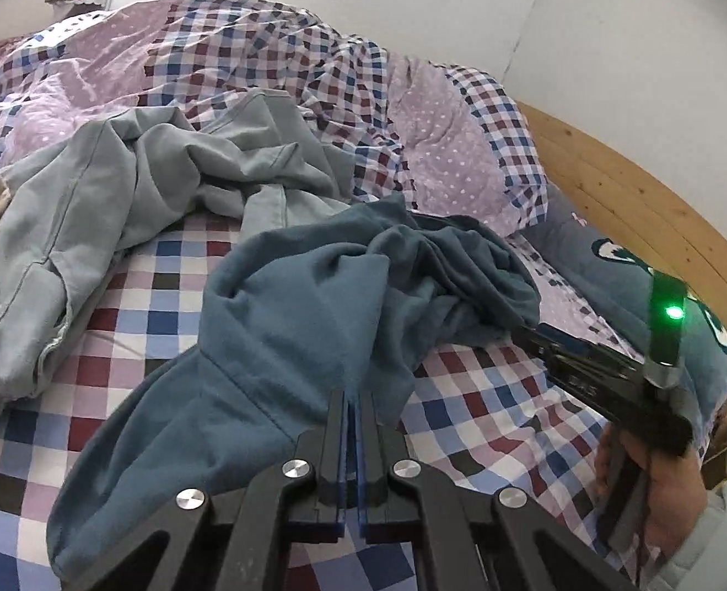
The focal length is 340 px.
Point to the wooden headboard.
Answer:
(646, 219)

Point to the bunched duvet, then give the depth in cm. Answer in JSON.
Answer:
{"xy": [264, 53], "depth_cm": 54.9}

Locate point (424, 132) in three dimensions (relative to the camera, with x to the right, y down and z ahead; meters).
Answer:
(0.146, -0.385, 0.728)

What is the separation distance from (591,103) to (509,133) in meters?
0.65

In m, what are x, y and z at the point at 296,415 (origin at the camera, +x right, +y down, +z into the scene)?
(-0.029, 0.052, 0.139)

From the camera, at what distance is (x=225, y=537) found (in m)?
0.06

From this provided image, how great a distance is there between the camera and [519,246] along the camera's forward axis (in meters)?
0.77

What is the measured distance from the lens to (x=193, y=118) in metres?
0.43

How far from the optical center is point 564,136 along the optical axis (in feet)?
3.21

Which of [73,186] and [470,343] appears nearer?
[73,186]

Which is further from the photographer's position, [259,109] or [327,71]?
[327,71]

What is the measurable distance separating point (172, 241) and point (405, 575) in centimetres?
33.2

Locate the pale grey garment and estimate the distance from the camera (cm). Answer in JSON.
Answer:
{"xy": [95, 219], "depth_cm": 20.6}

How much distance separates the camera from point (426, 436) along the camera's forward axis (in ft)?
0.77

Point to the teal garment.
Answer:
(287, 318)

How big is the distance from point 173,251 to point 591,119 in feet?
4.39

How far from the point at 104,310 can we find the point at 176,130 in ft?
0.71

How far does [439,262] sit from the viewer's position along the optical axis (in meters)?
0.32

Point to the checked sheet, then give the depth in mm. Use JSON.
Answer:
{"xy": [144, 318], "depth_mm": 216}

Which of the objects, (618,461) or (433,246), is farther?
(433,246)

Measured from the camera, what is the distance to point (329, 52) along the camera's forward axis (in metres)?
0.65

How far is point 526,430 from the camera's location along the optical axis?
0.854 feet
